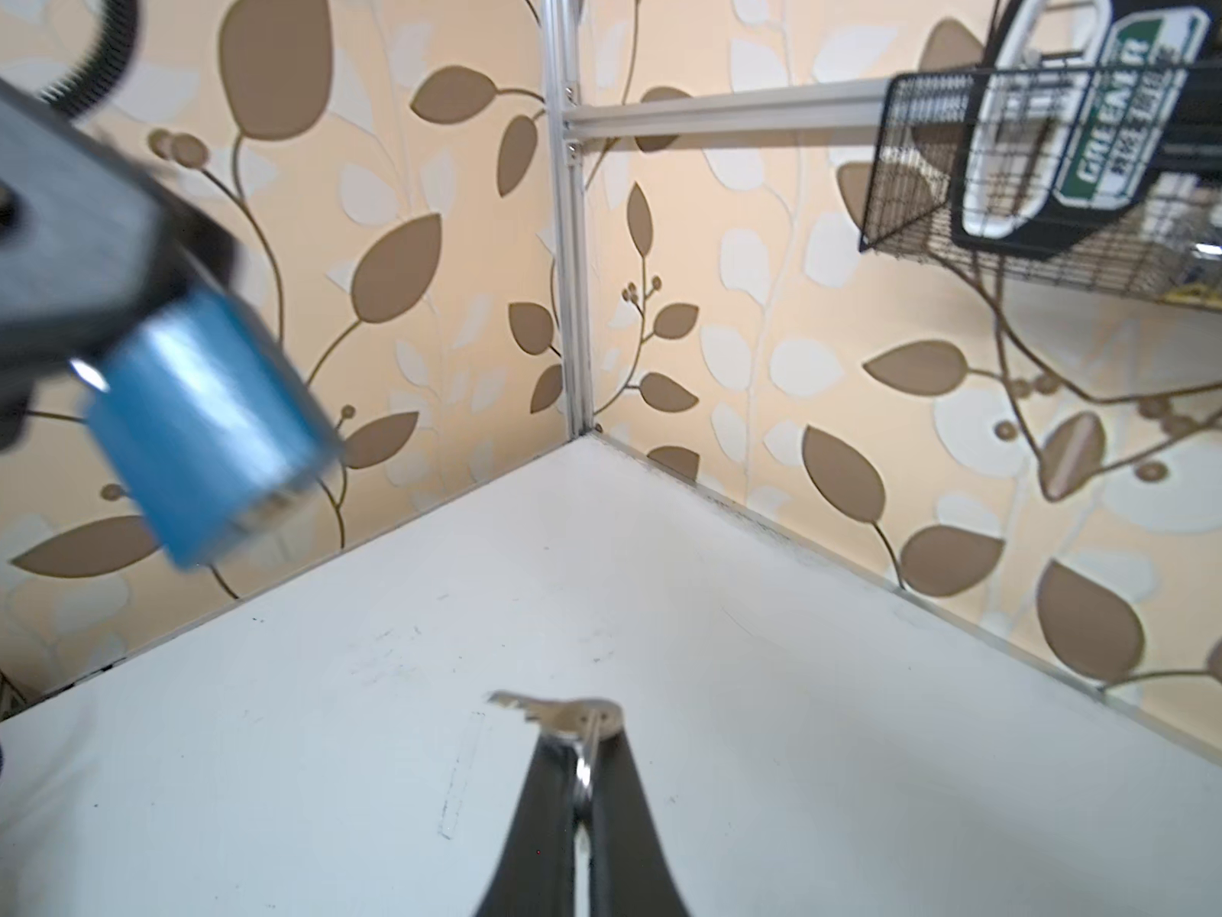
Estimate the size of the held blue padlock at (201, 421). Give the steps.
Actual span ≈ 2.7 cm
Edges: (137, 332), (269, 515)
Apparent span = √((269 - 137)² + (515 - 332)²) = 226 px
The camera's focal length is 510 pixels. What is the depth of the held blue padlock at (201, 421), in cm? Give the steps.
Depth = focal length · actual span / apparent span = 510 · 2.7 / 226 = 6.1 cm
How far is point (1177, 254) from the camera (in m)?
0.237
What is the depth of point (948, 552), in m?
0.509
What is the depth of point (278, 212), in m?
0.528
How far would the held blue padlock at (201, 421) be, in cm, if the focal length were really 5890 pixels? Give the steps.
Depth = focal length · actual span / apparent span = 5890 · 2.7 / 226 = 70.4 cm
